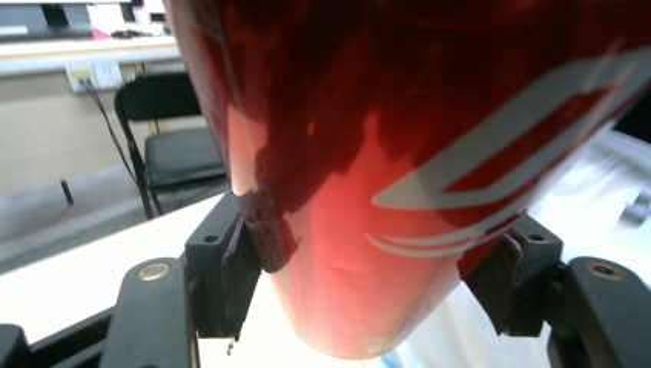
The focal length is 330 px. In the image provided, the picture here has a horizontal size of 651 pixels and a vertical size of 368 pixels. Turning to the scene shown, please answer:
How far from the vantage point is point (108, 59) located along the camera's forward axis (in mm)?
1354

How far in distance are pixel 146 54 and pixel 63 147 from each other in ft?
1.723

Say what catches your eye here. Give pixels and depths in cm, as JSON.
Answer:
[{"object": "red can", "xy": [384, 175], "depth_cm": 4.7}]

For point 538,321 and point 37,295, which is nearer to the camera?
point 538,321

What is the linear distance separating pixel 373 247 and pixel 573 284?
40 mm

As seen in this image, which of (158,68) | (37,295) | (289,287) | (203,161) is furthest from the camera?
(158,68)

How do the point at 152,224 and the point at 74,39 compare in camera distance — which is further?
the point at 74,39

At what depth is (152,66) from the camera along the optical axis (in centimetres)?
151.0

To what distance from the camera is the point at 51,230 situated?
4.778 ft

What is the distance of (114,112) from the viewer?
1.447m

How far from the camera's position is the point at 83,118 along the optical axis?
54.64 inches

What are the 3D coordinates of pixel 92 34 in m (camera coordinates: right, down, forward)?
(-1.063, -0.685, 1.509)

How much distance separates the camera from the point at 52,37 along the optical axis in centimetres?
141.6

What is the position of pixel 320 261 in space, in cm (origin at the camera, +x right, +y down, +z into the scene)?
(-0.1, 1.5, 6.5)

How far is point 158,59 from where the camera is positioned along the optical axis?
4.965 ft

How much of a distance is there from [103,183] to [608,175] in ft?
6.815

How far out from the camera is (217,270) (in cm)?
7.1

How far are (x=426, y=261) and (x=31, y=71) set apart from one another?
164.0cm
